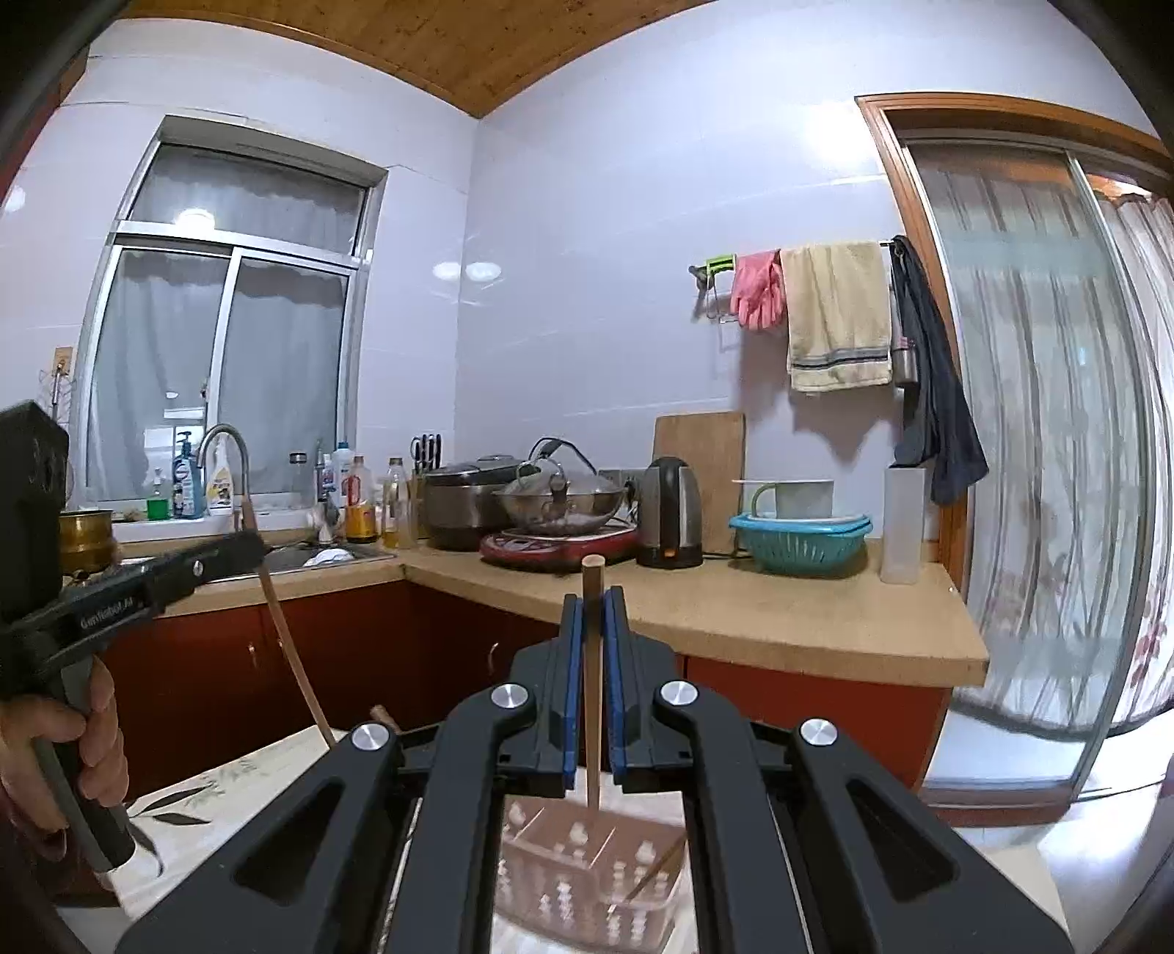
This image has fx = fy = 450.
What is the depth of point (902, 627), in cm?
47.3
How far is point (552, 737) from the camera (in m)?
0.07
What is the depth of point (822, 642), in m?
0.47
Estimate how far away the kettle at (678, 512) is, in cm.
95.0
